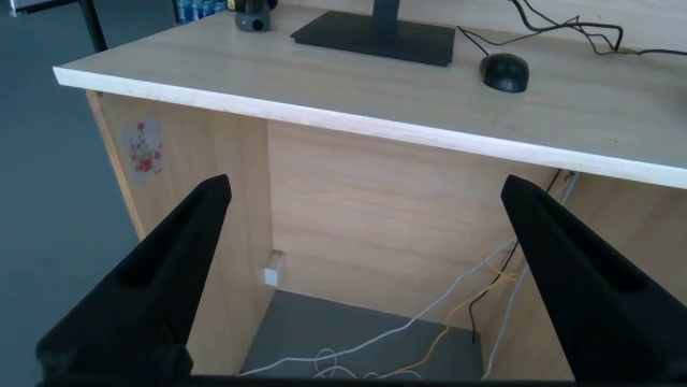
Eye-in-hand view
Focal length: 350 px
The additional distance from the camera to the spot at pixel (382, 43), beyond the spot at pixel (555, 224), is 370 mm.
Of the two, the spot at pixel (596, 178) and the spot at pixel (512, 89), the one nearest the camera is the spot at pixel (512, 89).
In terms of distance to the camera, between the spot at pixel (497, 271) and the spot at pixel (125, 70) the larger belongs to the spot at pixel (497, 271).
